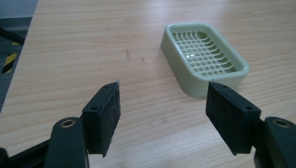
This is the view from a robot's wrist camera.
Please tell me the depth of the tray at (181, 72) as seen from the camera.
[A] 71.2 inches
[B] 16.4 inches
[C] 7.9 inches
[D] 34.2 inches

[C] 7.9 inches

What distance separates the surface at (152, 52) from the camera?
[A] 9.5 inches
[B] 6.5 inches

[A] 9.5 inches

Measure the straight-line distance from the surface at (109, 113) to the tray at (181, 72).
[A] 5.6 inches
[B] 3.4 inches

[A] 5.6 inches

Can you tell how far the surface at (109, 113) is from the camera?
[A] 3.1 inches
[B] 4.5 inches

[A] 3.1 inches

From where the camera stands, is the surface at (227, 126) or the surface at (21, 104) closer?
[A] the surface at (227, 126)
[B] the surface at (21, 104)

[A] the surface at (227, 126)

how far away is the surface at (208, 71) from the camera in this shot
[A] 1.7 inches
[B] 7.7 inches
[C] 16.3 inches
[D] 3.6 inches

[B] 7.7 inches

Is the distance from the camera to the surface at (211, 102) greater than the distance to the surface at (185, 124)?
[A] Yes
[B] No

[B] No

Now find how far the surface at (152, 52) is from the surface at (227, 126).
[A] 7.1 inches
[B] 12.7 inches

[A] 7.1 inches

